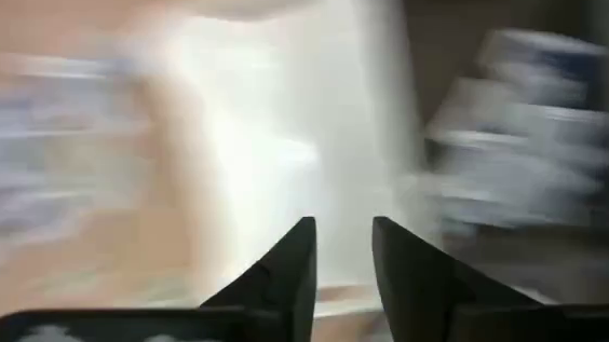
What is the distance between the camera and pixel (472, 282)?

The camera is separated from pixel (472, 282) by 6.4 cm.

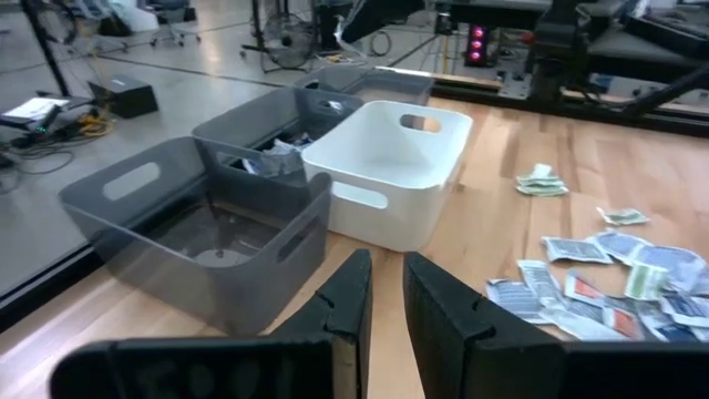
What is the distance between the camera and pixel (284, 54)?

The camera is separated from pixel (284, 54) by 380.8 cm.

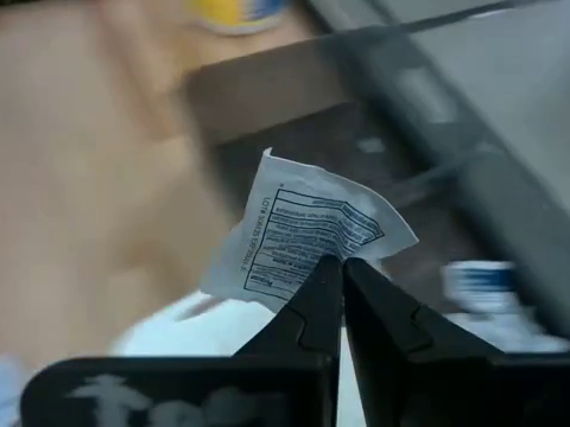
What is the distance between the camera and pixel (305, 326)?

The camera is separated from pixel (305, 326) by 6.6 cm.

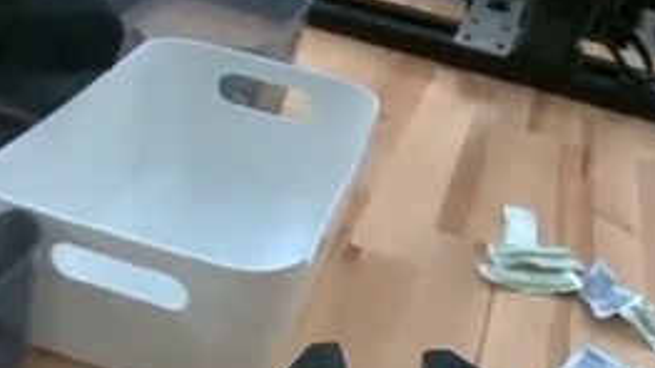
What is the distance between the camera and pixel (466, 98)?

The camera is separated from pixel (466, 98) by 69.7 cm.

